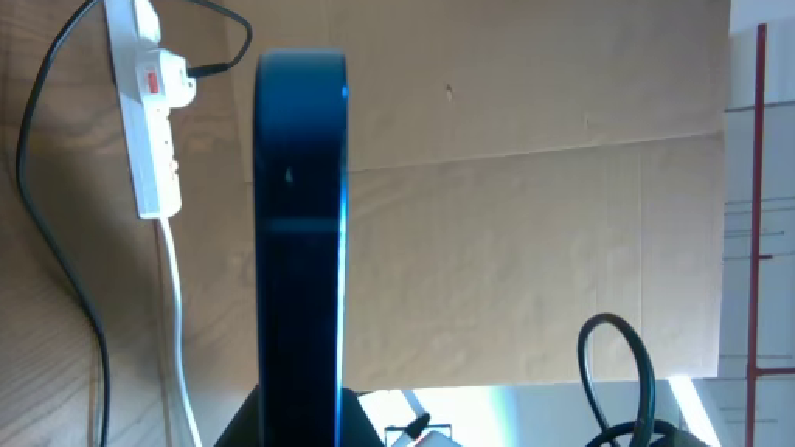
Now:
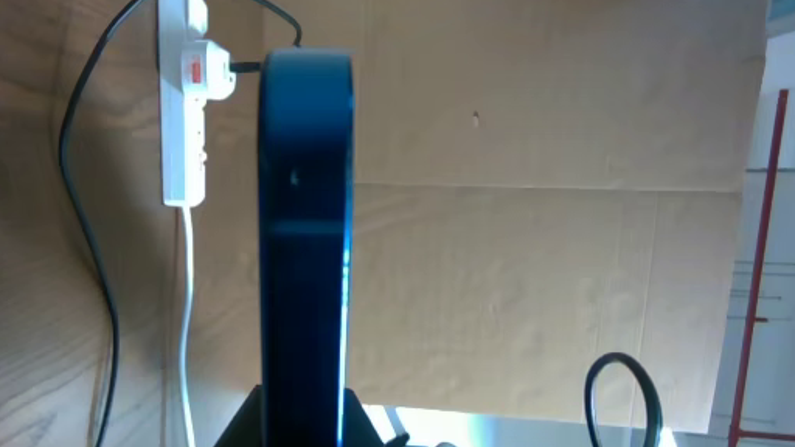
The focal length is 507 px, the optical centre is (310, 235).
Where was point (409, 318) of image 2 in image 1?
[408, 300]
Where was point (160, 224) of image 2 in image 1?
[138, 238]
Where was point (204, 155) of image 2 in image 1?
[174, 164]
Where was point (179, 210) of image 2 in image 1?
[157, 222]
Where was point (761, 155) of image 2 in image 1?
[744, 93]
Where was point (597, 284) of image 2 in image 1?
[590, 243]
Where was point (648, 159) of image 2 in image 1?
[625, 111]
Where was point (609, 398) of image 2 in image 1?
[616, 354]
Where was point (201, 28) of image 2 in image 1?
[154, 38]
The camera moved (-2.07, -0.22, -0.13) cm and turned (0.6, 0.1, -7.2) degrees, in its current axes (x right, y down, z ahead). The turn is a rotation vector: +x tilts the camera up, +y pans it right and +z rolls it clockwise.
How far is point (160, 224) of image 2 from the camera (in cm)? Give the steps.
In image 1: (138, 238)
Lens distortion: small
Corrected for the turn = (138, 238) rotated by (-0.6, -0.1, 7.2) degrees = (138, 222)
Shift in x = 138 − 160 = -22 px
Pixels from centre = 138 − 310 = -172 px
Depth = (focal length × move right − pixels from centre × move ahead) / shift = (507 × (-2.07) − (-172) × (-0.13)) / (-22) = (-1049.49 − 22.36) / (-22) = -1071.85 / (-22) = 48.7 cm
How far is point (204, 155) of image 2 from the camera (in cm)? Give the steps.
In image 1: (174, 164)
Lens distortion: small
Corrected for the turn = (174, 164) rotated by (-0.6, -0.1, 7.2) degrees = (183, 153)
Shift in x = 183 − 204 = -21 px
Pixels from centre = 183 − 310 = -127 px
Depth = (focal length × move right − pixels from centre × move ahead) / shift = (507 × (-2.07) − (-127) × (-0.13)) / (-21) = (-1049.49 − 16.51) / (-21) = -1066 / (-21) = 50.8 cm
